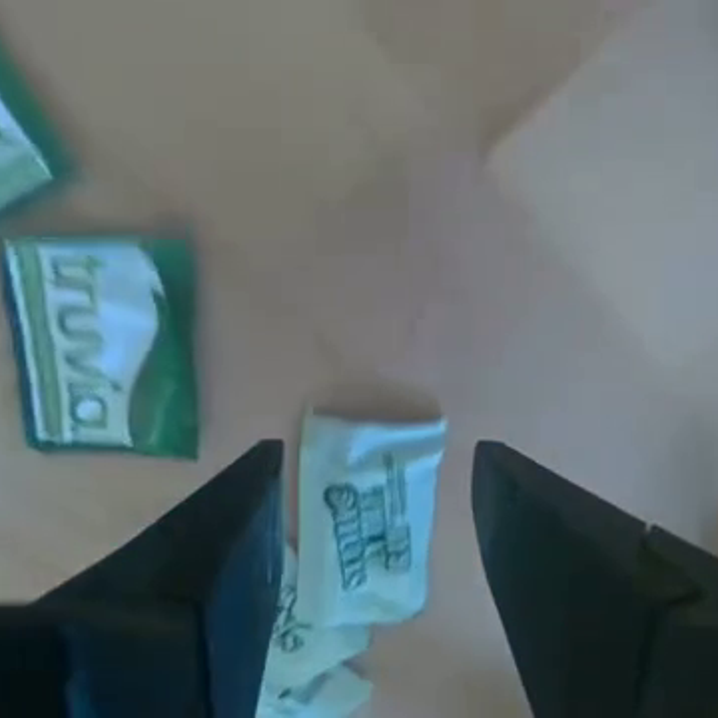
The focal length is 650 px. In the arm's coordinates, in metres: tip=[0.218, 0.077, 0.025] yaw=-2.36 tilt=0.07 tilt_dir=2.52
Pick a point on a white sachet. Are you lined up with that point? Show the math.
White sachet: at (367, 461)
Going straight down, the gripper lands at: (354, 365)
Gap right in the image ≈ 0.004 m
Gap up in the image ≈ -0.025 m
Image right, in the arm's axes = (cos(yaw), sin(yaw)) = (cos(-2.36), sin(-2.36)) = (-0.710, -0.704)
Image up, in the arm's axes = (-sin(yaw), cos(yaw)) = (0.704, -0.710)
Move = gap right × image right + gap up × image up = 0.004 × (-0.710, -0.704) + (-0.025) × (0.704, -0.710) = (-0.020, 0.015) m
New position = tip + move = (0.218, 0.077) + (-0.020, 0.015) = (0.198, 0.092) m
Distance to move = √((-0.020)² + 0.015²) = 0.025 m
Lined up (within 0.02 m)? 0.025 ≥ 0.02, so no
